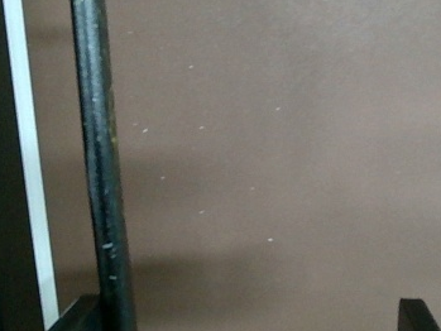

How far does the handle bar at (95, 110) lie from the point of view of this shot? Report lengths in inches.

5.1 inches

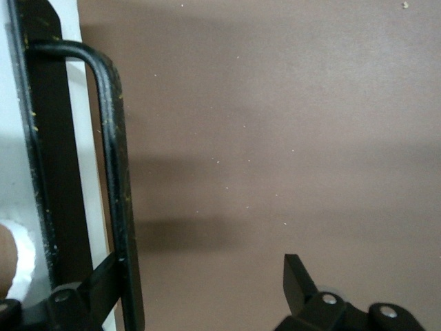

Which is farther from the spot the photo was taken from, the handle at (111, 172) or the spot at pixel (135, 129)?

the spot at pixel (135, 129)

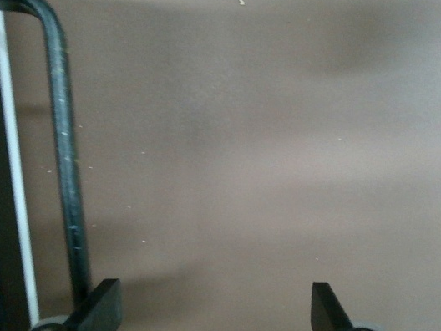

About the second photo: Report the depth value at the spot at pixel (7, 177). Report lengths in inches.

5.1 inches

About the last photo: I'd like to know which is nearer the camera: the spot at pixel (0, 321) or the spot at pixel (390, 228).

the spot at pixel (0, 321)

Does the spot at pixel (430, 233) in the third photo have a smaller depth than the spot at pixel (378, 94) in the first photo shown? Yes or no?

no

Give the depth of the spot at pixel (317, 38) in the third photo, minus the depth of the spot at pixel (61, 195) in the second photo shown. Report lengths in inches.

7.1 inches

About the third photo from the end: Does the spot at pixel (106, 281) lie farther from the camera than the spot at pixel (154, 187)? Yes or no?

no

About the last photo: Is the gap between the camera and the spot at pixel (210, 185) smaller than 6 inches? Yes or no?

no

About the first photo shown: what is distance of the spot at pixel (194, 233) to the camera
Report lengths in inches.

11.9 inches

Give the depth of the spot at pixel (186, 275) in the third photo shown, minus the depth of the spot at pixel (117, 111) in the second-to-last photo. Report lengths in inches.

7.0 inches

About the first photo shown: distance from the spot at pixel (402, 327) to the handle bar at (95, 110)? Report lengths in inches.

4.2 inches

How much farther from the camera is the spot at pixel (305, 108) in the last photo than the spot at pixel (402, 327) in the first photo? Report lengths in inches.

6.9 inches

